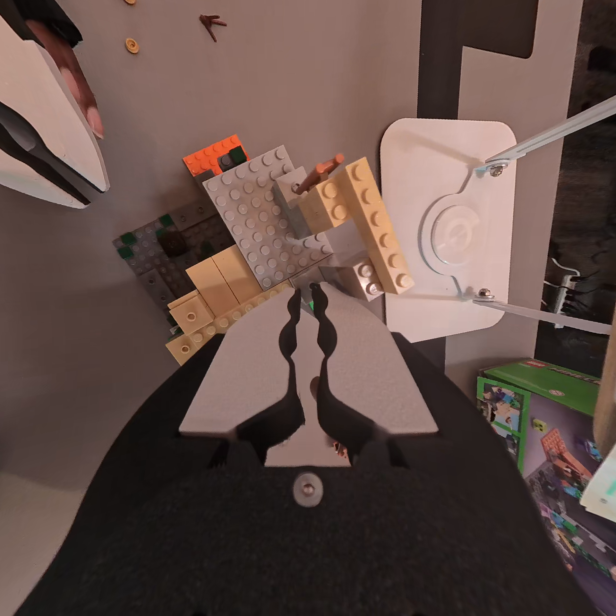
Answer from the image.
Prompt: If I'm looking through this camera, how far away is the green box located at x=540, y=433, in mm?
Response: Roughly 271 mm from the viewpoint.

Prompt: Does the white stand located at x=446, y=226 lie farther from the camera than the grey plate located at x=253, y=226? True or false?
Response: true

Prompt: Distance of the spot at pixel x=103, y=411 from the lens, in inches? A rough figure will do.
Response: 9 in or so.

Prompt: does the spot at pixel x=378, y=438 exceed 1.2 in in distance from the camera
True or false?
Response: true

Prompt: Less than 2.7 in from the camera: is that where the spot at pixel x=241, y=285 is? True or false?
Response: false

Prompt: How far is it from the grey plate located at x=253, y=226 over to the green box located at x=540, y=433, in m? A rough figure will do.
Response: I get 0.35 m.

